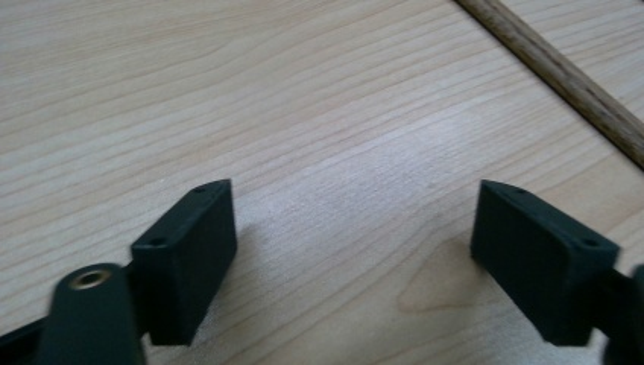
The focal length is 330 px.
<question>Work out how far point (167, 321) is from the camera's viewpoint.</question>
<answer>0.066 meters</answer>
<question>Work out how far point (444, 304) is from the camera's viewpoint.</question>
<answer>0.098 meters</answer>
<question>Work out how far point (339, 212) is from the camera's viewpoint.</question>
<answer>0.112 meters</answer>
<question>Work out how far point (63, 196) is from the camera's viewpoint.</question>
<answer>0.113 meters</answer>
<question>Work out how far point (183, 219) is from the camera's viewpoint.</question>
<answer>0.071 meters</answer>
<question>Work out how far point (465, 98) is from the camera's viewpoint.</question>
<answer>0.136 meters</answer>
<question>depth of point (306, 269)</question>
<answer>0.102 meters</answer>
